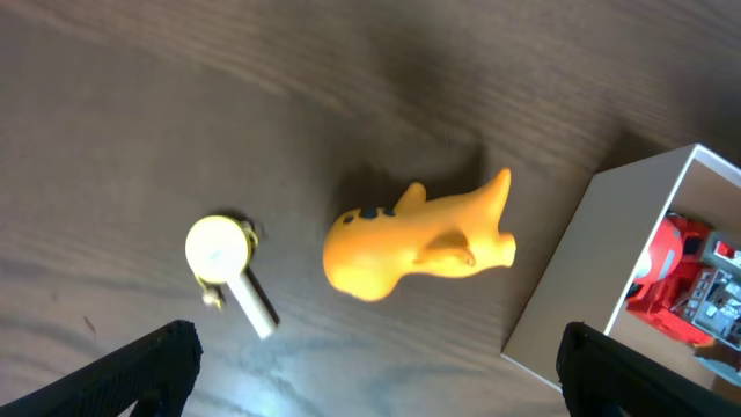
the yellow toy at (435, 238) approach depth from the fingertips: 6 inches
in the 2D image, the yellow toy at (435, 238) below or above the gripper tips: above
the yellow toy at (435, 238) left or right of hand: right
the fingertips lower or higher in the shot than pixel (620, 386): higher
